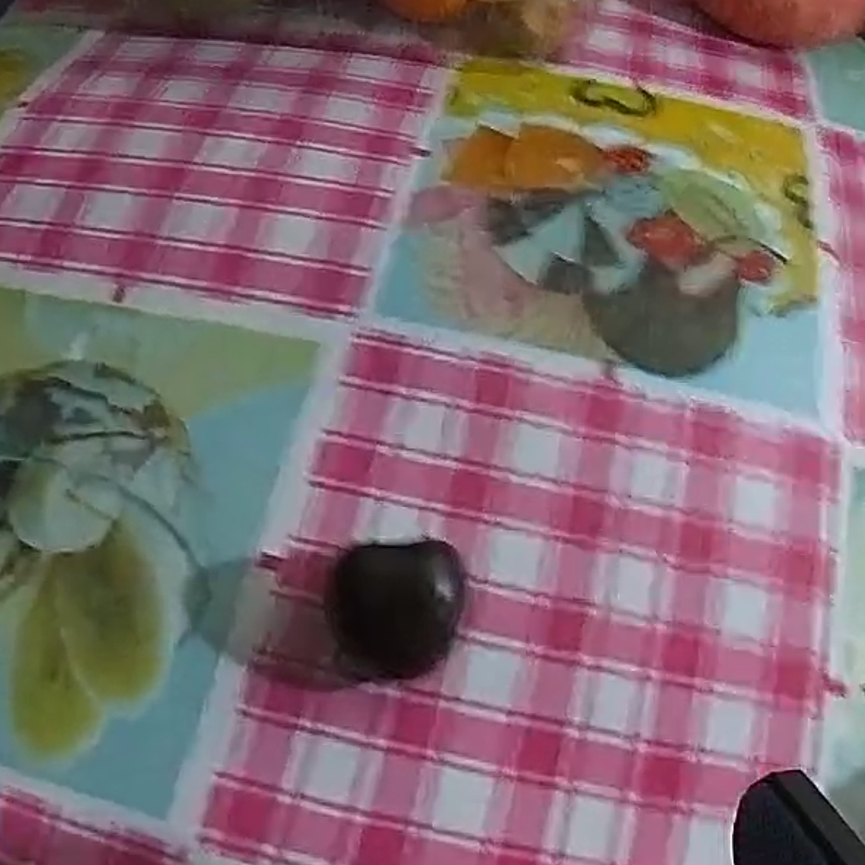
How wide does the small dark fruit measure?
0.025 metres
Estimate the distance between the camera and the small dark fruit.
0.163 metres
